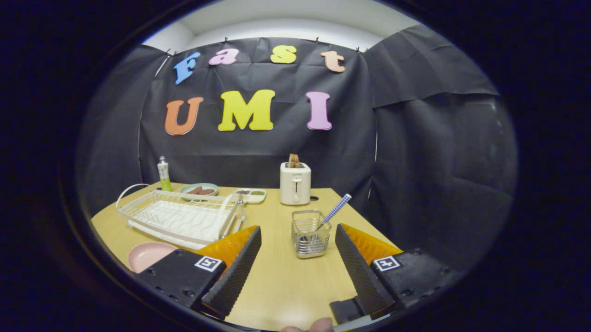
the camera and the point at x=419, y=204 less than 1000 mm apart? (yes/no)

yes

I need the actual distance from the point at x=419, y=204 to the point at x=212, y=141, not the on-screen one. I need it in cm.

124.9

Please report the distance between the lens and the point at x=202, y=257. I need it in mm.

62

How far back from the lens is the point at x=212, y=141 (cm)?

79.1

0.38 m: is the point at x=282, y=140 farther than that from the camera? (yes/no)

yes

